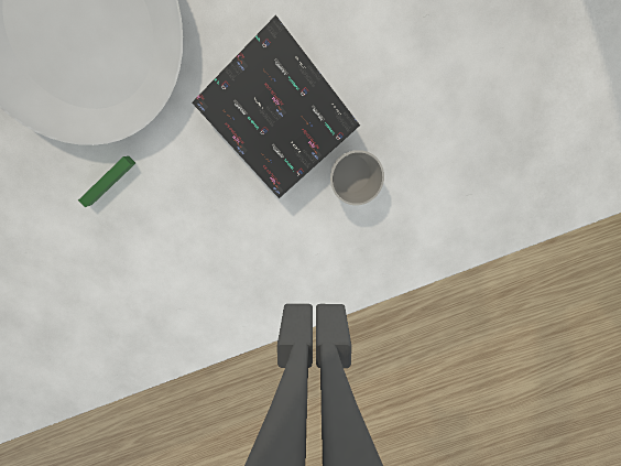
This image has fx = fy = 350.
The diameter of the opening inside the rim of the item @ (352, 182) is 5.3 cm.
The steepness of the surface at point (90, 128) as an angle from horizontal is 33 degrees.
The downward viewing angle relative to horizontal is 74 degrees.
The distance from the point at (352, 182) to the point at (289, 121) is 10.4 cm.
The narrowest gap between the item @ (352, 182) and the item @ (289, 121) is 1.0 cm.
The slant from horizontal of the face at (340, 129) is 0 degrees.
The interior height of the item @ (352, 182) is 4.3 cm.
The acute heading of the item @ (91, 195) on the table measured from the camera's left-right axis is 39 degrees.
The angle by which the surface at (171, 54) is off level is 35 degrees.
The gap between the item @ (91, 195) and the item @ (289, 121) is 10.0 cm.
